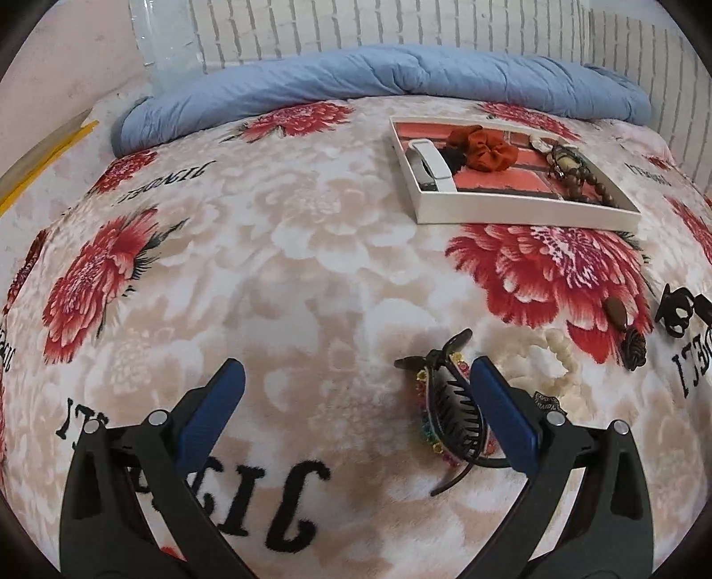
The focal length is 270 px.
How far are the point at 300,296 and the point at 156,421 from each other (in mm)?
140

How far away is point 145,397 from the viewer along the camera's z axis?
145 mm

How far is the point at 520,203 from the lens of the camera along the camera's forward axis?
8.46 inches

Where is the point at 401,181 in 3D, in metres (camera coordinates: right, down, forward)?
(0.052, -0.117, 0.296)

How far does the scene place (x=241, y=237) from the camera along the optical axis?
0.816 feet

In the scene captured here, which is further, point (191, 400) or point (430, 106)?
point (430, 106)

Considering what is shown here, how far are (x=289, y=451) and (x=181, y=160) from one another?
60.3 centimetres

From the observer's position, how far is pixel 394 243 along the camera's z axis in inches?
8.94

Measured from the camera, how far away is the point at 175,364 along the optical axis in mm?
164

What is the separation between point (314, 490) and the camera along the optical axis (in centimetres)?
11.5

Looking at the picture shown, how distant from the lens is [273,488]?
11.5 cm

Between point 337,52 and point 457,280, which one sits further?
point 337,52

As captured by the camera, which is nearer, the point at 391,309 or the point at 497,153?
the point at 391,309

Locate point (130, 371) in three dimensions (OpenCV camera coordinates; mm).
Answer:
(-181, 70, 158)

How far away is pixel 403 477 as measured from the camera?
0.116 metres

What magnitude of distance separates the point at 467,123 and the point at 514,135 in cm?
9.5

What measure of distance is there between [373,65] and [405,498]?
804mm

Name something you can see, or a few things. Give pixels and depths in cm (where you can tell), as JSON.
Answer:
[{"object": "shallow white cardboard tray", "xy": [512, 209], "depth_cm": 22.1}, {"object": "cream beaded bracelet", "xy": [556, 361]}, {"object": "woven rosette", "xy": [634, 349]}, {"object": "white band", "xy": [430, 163]}, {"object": "rust-orange fabric scrunchie", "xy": [483, 149], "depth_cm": 29.4}, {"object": "plush floral blanket", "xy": [289, 267], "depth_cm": 21.1}]
